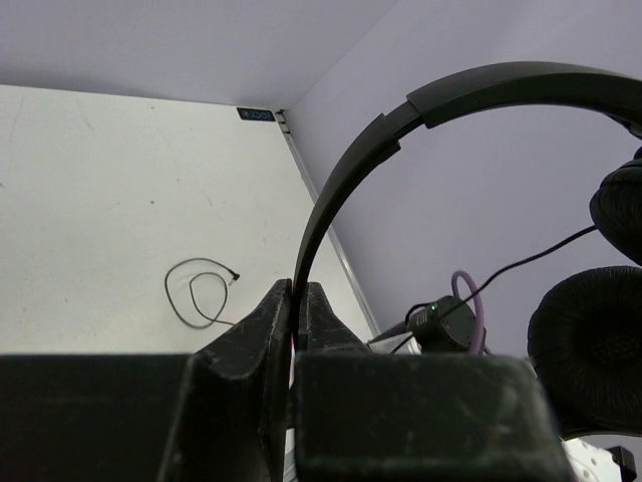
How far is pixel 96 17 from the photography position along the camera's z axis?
558mm

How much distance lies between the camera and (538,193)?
2.300 ft

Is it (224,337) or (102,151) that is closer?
(224,337)

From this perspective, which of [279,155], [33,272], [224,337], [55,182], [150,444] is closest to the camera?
[150,444]

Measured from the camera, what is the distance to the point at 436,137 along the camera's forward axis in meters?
0.800

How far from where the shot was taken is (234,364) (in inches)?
2.87

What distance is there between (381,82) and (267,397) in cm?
88.4

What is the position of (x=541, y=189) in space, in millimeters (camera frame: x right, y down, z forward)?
(406, -99, 697)

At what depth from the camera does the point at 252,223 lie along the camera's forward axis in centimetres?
80.3

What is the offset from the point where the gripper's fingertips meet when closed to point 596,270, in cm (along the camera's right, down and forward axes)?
(12.6, -0.6, 1.7)

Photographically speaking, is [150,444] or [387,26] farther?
[387,26]

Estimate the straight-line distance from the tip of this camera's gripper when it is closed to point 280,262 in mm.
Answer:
667

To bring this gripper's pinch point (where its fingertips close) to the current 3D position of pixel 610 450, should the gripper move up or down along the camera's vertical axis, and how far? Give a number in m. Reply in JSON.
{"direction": "down", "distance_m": 0.238}

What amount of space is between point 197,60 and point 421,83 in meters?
0.443

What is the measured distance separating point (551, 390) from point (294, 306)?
0.120 m

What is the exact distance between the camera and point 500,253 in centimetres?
76.4

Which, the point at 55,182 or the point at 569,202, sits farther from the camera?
the point at 569,202

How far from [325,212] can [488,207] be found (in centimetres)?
73.6

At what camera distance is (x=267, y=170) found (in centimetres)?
89.3

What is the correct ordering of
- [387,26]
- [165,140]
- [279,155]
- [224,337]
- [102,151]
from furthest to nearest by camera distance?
[279,155]
[387,26]
[165,140]
[102,151]
[224,337]

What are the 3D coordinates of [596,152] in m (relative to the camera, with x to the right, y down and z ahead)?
(0.461, -0.151, 0.635)

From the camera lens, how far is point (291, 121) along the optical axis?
1.038 meters

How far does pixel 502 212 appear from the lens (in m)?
0.748

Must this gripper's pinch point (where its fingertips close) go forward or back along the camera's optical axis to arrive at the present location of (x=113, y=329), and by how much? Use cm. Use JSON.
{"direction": "forward", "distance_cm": 41.2}

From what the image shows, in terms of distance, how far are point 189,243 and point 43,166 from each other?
0.244 m

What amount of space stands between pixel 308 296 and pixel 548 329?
0.372ft

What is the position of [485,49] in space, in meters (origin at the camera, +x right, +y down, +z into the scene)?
(0.313, -0.355, 0.711)
